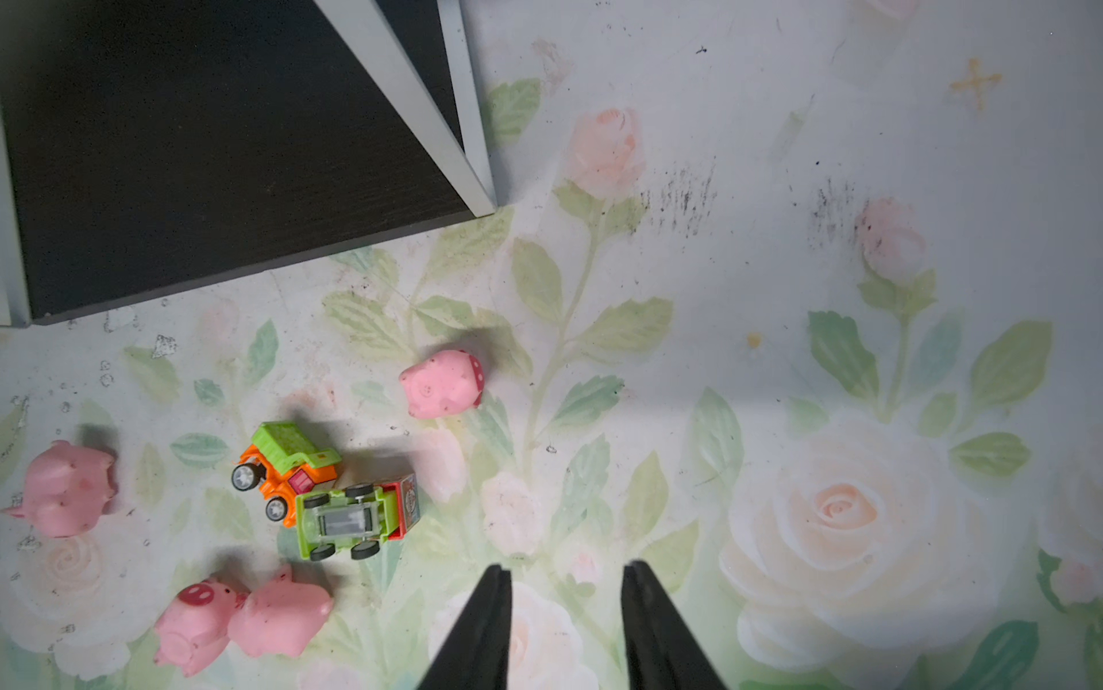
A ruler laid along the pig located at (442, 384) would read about 4.2 centimeters.
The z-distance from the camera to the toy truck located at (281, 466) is 20.2 centimeters.
